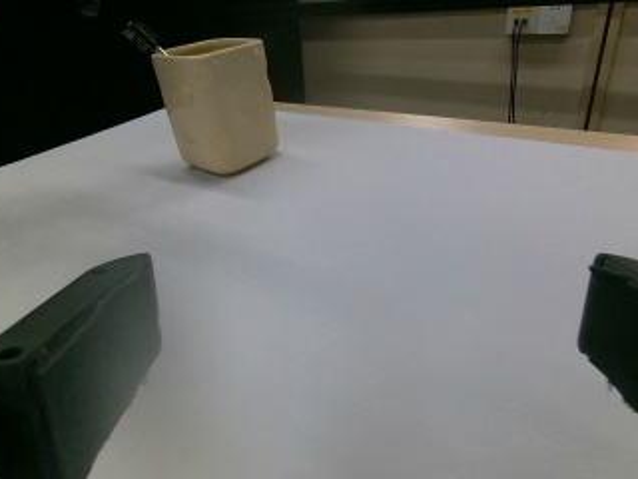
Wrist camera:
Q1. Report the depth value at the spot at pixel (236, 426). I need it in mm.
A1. approximately 183 mm

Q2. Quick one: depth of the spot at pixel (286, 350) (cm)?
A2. approximately 21.6 cm

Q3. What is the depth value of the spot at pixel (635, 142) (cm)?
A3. approximately 41.5 cm

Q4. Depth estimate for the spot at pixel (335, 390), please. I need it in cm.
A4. approximately 19.2 cm

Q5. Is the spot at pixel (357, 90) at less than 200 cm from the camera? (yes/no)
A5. yes

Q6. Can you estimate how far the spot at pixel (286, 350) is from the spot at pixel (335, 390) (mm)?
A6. approximately 36 mm

